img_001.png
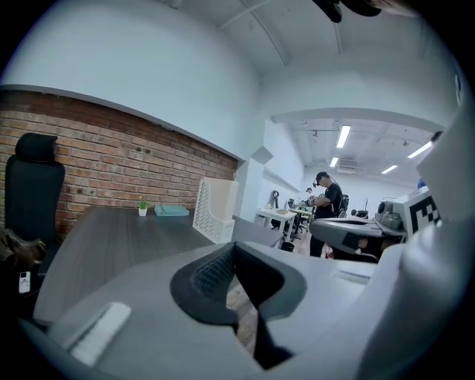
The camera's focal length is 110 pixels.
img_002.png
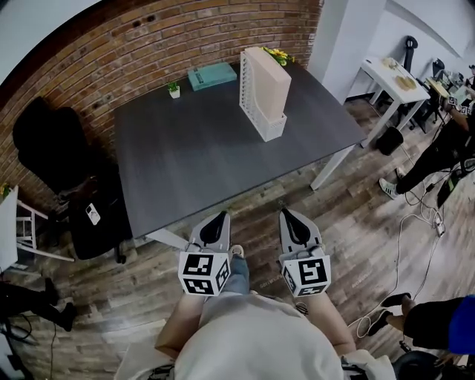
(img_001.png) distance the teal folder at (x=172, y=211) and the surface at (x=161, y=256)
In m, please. Roughly 0.5 m in a straight line.
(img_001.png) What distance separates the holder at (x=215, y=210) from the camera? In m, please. Somewhere near 0.5 m.
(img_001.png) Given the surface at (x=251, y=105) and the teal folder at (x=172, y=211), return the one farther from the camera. The surface at (x=251, y=105) is deeper.
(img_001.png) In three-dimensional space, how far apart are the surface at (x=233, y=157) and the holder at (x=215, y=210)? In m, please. That's roughly 1.0 m.
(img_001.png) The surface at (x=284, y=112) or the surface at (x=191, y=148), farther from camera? It would be the surface at (x=284, y=112).
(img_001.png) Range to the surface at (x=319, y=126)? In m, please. Looks like 2.4 m.
